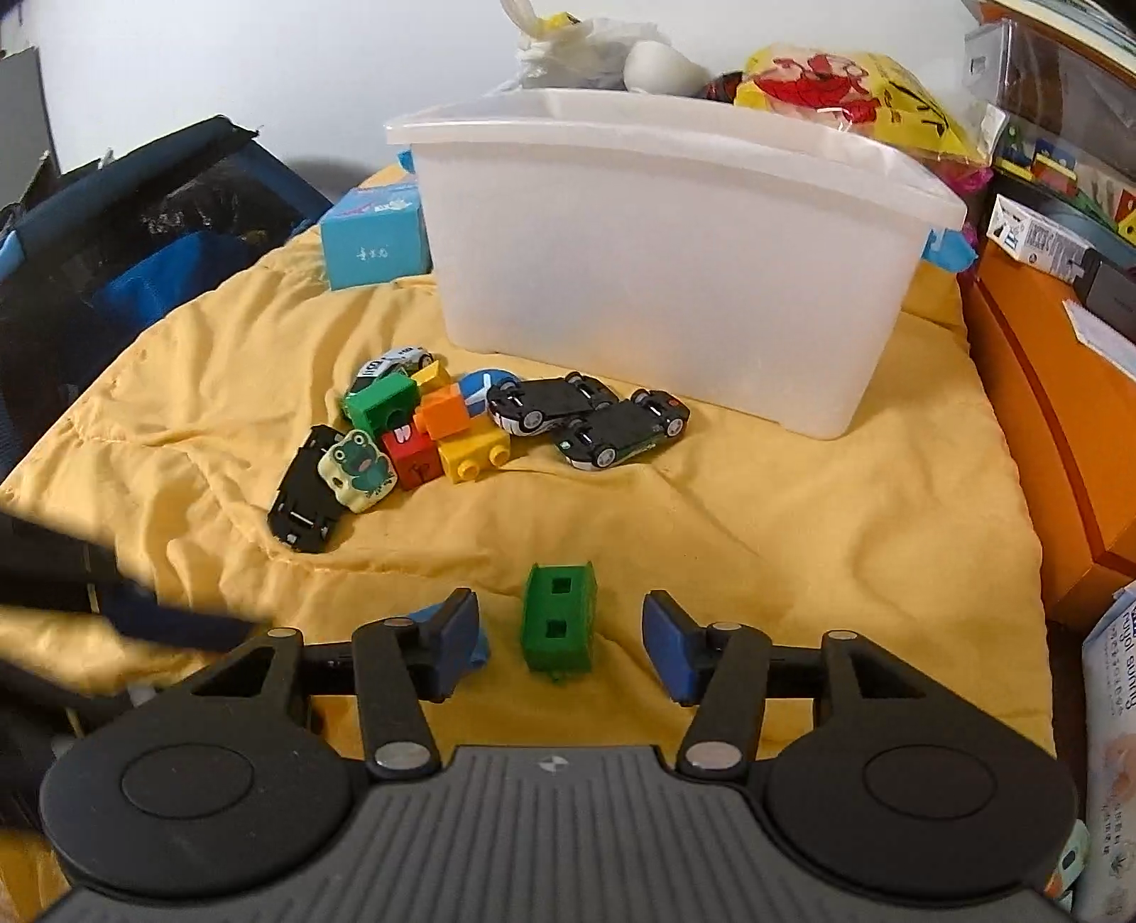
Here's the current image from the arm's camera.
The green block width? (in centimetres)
2.3
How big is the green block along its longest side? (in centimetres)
3.8
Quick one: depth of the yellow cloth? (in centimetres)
20.0
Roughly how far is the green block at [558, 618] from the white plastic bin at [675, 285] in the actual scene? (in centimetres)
15.3
